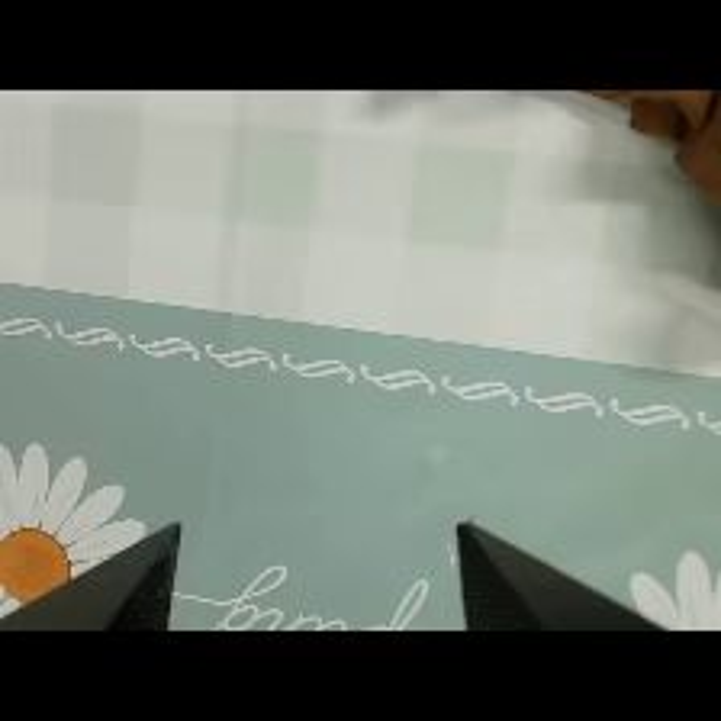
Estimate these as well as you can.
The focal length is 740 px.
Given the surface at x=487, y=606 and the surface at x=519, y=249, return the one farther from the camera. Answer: surface at x=519, y=249
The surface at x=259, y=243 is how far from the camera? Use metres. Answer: 0.328
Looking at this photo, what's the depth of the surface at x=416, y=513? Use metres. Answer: 0.336
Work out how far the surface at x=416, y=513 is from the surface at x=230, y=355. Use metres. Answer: 0.111
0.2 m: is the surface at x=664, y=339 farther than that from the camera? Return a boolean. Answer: True
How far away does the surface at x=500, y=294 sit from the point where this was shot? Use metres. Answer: 0.318
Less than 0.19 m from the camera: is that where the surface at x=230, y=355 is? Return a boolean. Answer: False
